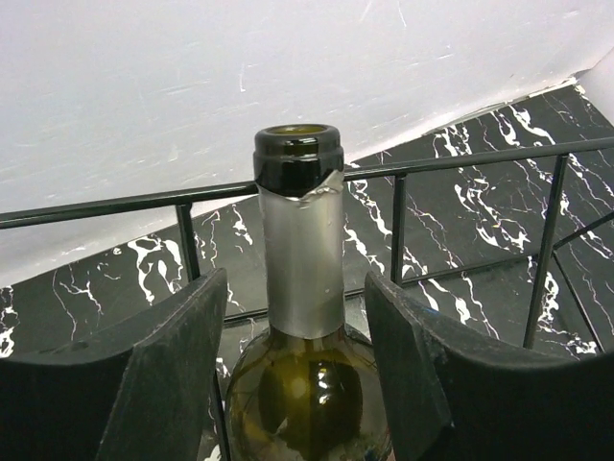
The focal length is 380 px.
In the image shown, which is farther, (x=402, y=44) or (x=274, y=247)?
(x=402, y=44)

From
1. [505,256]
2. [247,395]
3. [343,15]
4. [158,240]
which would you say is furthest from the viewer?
[505,256]

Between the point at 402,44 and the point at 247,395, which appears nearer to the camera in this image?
the point at 247,395

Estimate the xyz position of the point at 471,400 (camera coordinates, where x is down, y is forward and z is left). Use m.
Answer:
(0.031, 0.070, -0.032)

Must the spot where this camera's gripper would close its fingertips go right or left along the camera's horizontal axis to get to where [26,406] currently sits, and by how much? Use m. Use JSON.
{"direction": "left", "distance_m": 0.021}

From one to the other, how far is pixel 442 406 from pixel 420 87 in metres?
0.35

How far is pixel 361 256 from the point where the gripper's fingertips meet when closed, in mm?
220

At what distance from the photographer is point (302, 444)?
0.406ft

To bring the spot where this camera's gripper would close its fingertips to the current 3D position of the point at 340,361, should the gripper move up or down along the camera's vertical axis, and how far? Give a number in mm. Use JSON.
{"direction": "down", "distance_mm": 27}

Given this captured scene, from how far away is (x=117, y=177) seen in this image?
0.903 ft

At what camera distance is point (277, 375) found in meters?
0.13

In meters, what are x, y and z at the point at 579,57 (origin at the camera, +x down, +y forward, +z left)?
(-0.230, 0.485, -0.366)

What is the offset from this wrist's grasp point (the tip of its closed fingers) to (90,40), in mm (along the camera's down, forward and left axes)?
(-114, 36, 103)

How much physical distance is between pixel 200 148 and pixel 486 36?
28.4cm

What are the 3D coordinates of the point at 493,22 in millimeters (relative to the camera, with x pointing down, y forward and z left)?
(-190, 334, -174)

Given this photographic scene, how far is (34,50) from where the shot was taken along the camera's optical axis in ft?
0.58

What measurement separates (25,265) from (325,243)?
0.30m

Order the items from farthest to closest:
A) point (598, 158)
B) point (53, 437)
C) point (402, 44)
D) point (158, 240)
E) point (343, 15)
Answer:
point (598, 158)
point (158, 240)
point (402, 44)
point (343, 15)
point (53, 437)

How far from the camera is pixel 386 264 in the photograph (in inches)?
14.22

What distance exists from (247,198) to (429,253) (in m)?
0.19

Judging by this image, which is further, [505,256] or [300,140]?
[505,256]

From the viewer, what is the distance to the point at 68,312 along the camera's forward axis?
0.989 feet

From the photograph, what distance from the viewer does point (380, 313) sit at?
125mm

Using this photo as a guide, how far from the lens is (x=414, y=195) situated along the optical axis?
40.0 cm

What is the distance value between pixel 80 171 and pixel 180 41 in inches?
4.50

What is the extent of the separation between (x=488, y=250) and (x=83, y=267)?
385 mm

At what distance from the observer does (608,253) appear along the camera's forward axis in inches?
16.01
